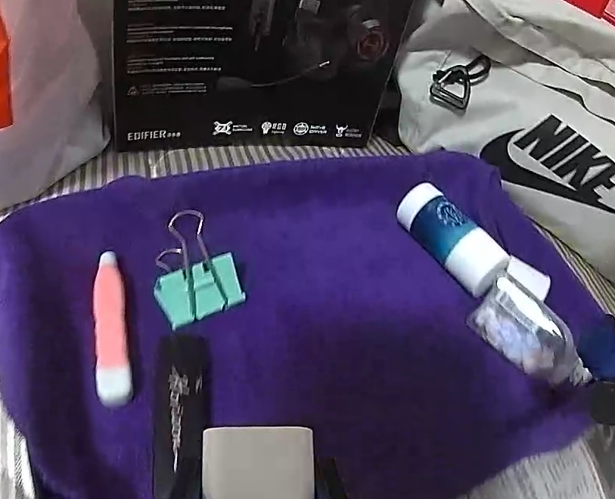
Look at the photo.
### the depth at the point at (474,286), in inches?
About 10.7 inches.

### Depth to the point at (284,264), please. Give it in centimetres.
Its depth is about 26.9 centimetres.

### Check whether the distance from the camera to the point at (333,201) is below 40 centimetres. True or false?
true

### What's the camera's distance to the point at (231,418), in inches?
I'd estimate 7.6 inches.

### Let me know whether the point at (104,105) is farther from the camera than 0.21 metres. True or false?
true

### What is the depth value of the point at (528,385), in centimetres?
That's 24.4 centimetres.

